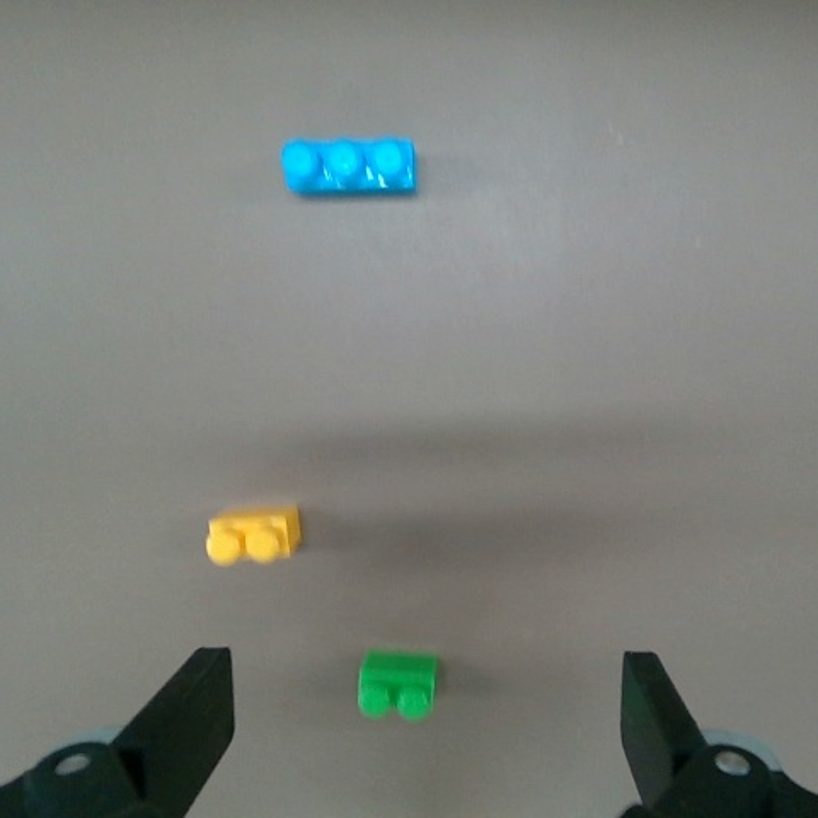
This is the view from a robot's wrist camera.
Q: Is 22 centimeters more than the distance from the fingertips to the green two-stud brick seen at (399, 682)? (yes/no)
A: no
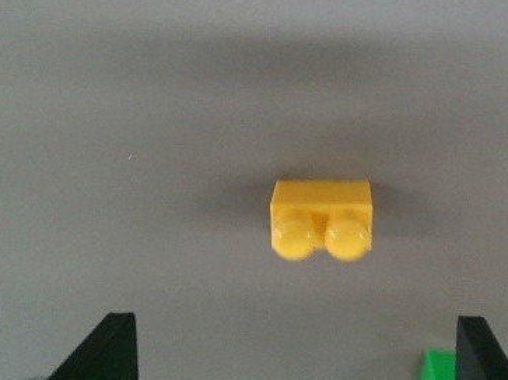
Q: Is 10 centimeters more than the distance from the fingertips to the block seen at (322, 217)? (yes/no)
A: no
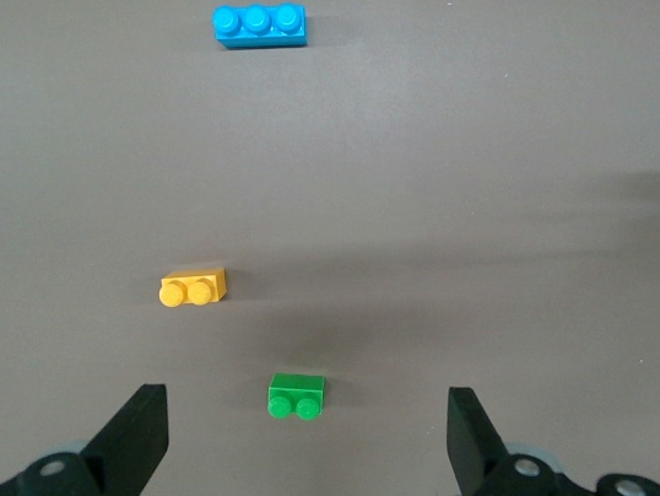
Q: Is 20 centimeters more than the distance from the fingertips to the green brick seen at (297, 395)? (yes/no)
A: no
